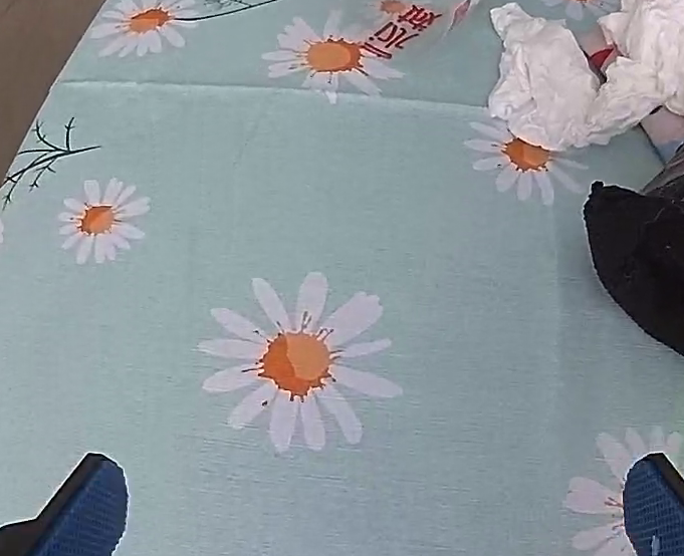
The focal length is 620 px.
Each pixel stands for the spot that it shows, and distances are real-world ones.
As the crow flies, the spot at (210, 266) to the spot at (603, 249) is 0.142 meters.
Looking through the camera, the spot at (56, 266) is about 0.226 meters away.
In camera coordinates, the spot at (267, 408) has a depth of 0.199 meters.
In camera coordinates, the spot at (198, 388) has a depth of 0.202 meters.
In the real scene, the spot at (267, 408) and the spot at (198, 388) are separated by 0.025 meters, point to point.
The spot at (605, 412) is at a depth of 0.197 meters.
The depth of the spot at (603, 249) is 0.204 meters.
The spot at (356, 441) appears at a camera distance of 0.194 meters.
